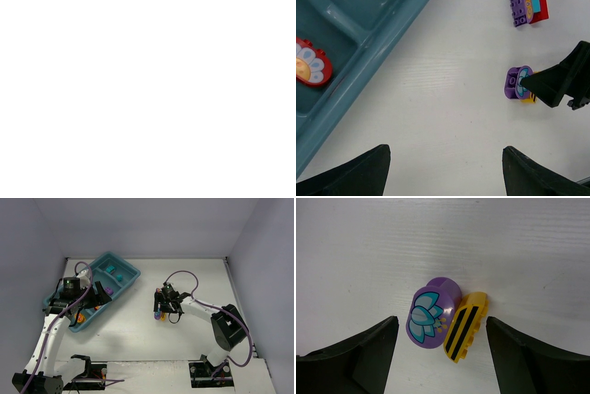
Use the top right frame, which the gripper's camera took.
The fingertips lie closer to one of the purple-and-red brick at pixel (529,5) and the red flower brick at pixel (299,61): the red flower brick.
